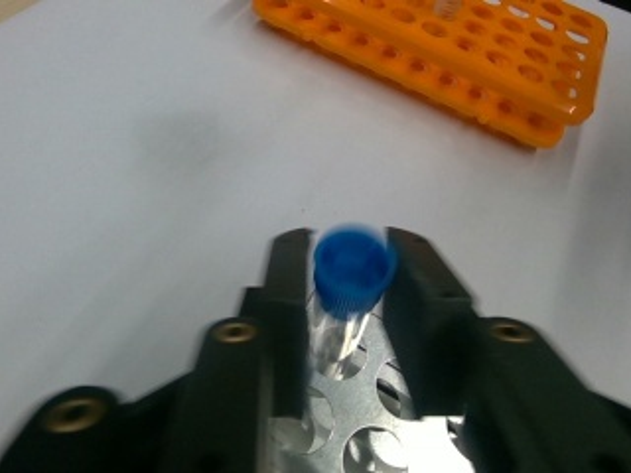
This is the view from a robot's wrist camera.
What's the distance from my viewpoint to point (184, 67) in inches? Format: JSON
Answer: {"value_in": 11.3}
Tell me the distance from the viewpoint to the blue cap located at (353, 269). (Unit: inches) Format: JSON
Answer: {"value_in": 3.2}
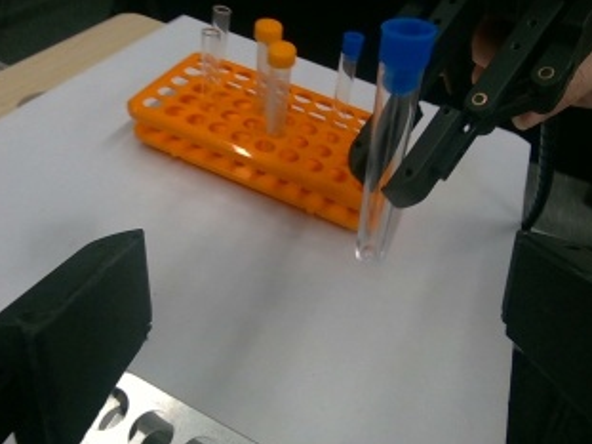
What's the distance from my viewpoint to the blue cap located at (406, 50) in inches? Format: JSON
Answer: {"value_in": 4.9}
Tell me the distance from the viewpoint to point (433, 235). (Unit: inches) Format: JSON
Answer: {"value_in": 14.9}
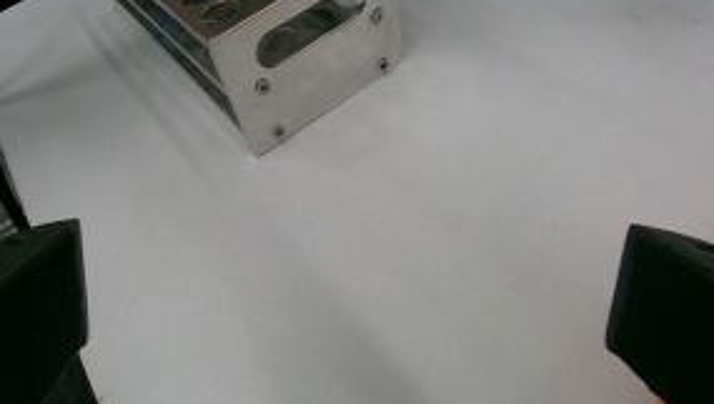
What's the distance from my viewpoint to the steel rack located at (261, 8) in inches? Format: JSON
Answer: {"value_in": 9.3}
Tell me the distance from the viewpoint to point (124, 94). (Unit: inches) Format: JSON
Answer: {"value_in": 13.5}
